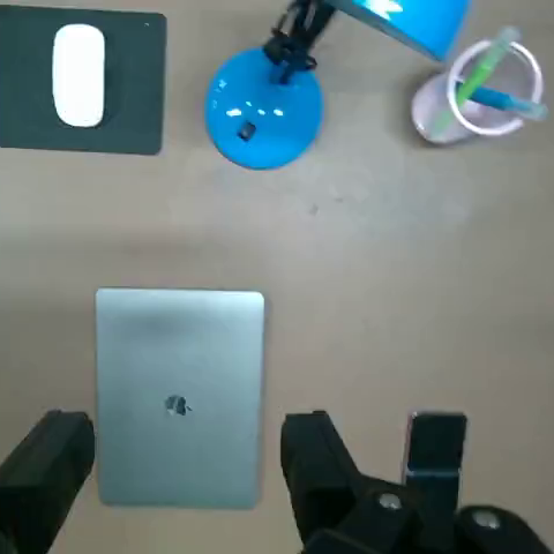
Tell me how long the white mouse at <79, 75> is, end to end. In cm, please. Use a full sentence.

In the real world, the longest dimension of the white mouse at <79, 75> is about 11.1 centimetres.

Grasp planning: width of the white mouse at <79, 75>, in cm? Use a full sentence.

The breadth of the white mouse at <79, 75> is about 5.9 centimetres.

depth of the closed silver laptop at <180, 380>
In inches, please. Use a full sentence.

The camera is separated from the closed silver laptop at <180, 380> by 22.8 inches.

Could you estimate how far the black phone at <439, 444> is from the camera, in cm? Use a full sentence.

The black phone at <439, 444> has a depth from the camera of 58.7 centimetres.

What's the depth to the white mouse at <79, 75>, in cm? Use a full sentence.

Along the camera's viewing axis, the white mouse at <79, 75> is 50.6 centimetres out.

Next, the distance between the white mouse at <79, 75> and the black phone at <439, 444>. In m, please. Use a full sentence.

From the white mouse at <79, 75> to the black phone at <439, 444> it is 0.644 metres.

